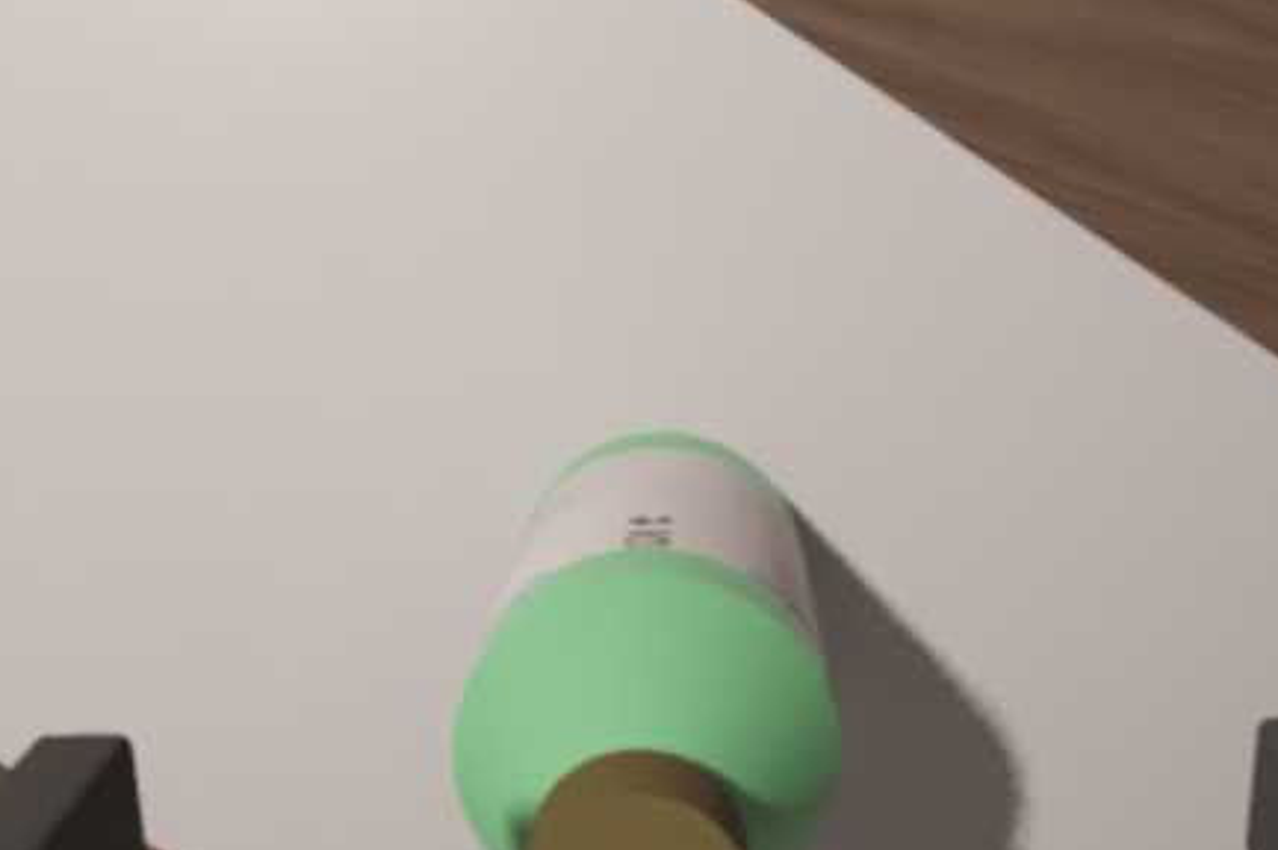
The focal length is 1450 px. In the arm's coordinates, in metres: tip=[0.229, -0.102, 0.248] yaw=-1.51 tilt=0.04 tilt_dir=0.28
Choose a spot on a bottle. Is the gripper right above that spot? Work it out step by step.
Bottle: pixel (650, 715)
Going straight down, the gripper lands at: (699, 397)
Error right in the picture ≈ -0.006 m
Error up in the picture ≈ -0.021 m
Picture right, in the arm's axes = (cos(yaw), sin(yaw)) = (cos(-1.51), sin(-1.51)) = (0.061, -0.998)
Picture up, in the arm's axes = (-sin(yaw), cos(yaw)) = (0.998, 0.061)
Move = error right · picture right + error up · picture up = -0.006 · (0.061, -0.998) + (-0.021) · (0.998, 0.061) = (-0.021, 0.005) m
Goal = tip + move = (0.229, -0.102) + (-0.021, 0.005) = (0.208, -0.097) m
Distance to move = √((-0.021)² + 0.005²) = 0.022 m
Lined up (within 0.02 m)? 0.022 ≥ 0.02, so no
